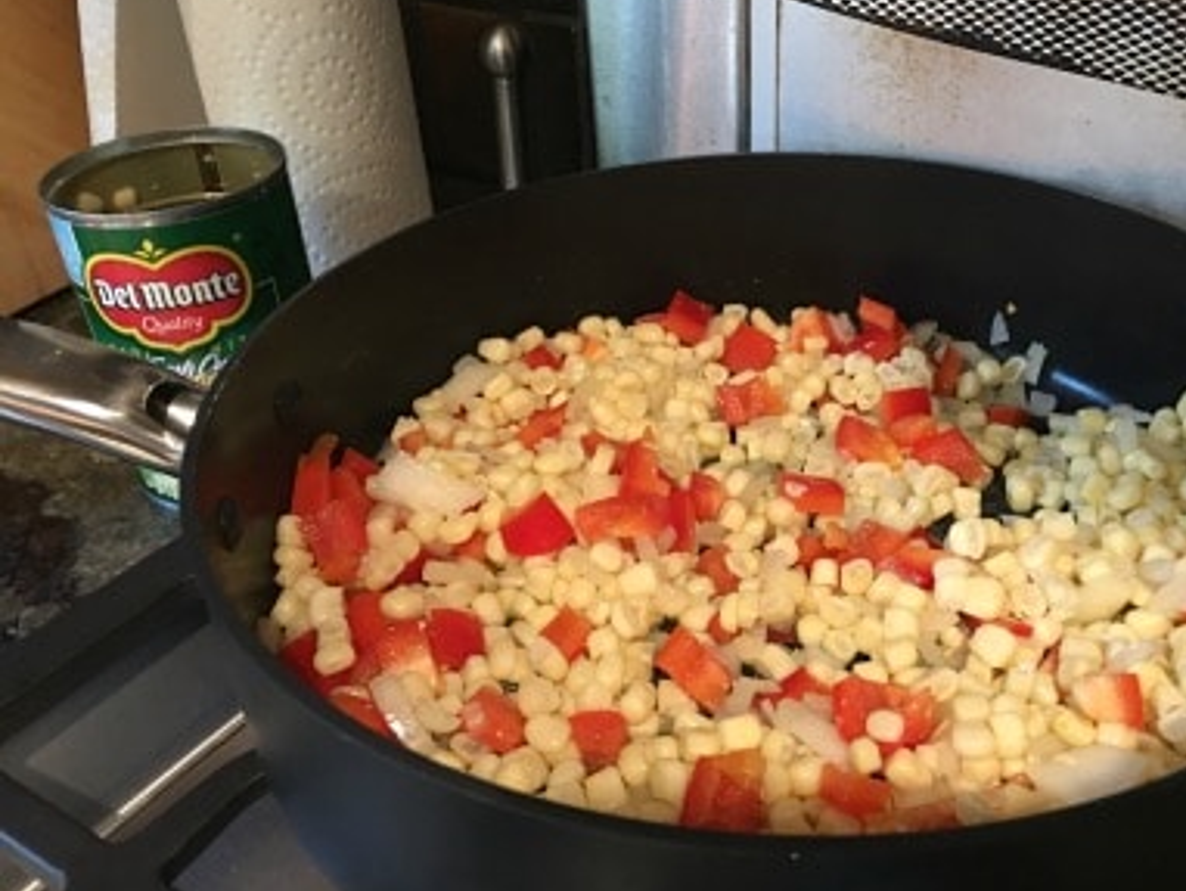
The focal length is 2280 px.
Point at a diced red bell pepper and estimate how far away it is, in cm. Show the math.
Position in the image: (312, 476)
Edge pixels: (302, 516), (324, 436)
Span in pixels = √((324 - 302)² + (516 - 436)²) = 83 px
Real span ≈ 2.3 cm
Depth = focal length · real span / span in pixels = 2280 · 2.3 / 83 = 63.2 cm
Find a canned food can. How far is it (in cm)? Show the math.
Position in the image: (178, 246)
Edge pixels: (175, 131), (178, 495)
Span in pixels = √((178 - 175)² + (495 - 131)²) = 364 px
Real span ≈ 10.2 cm
Depth = focal length · real span / span in pixels = 2280 · 10.2 / 364 = 63.9 cm
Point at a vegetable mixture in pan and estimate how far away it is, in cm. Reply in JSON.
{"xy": [787, 572], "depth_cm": 61.0}
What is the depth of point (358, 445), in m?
0.652
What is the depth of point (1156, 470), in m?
0.627
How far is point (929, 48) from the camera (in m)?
0.653
